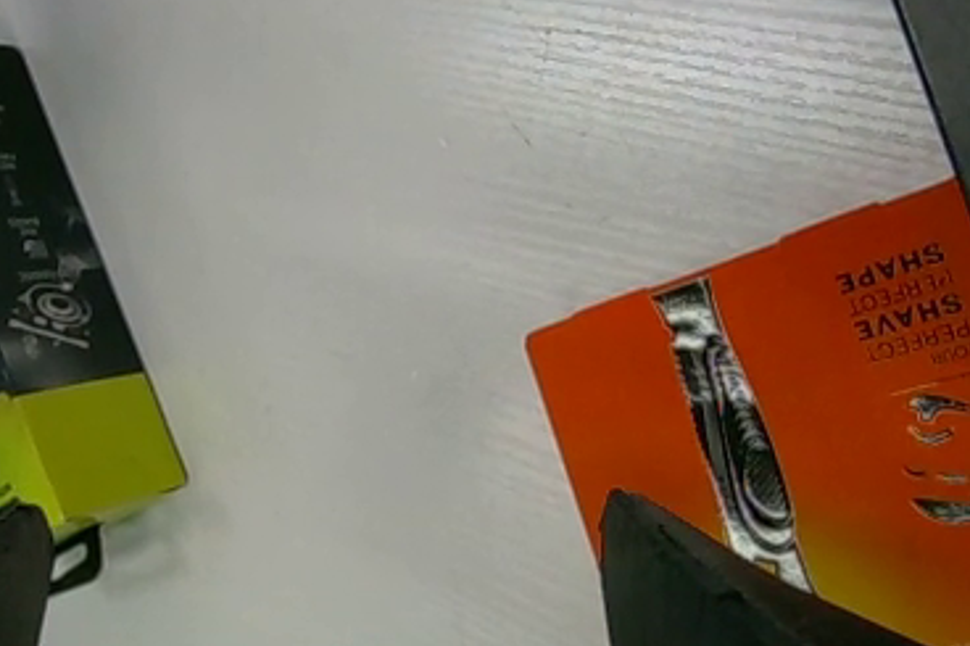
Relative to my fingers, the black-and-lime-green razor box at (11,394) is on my left.
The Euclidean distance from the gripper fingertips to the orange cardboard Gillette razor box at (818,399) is 11.5 centimeters.
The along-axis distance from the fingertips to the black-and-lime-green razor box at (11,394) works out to 13.2 centimeters.
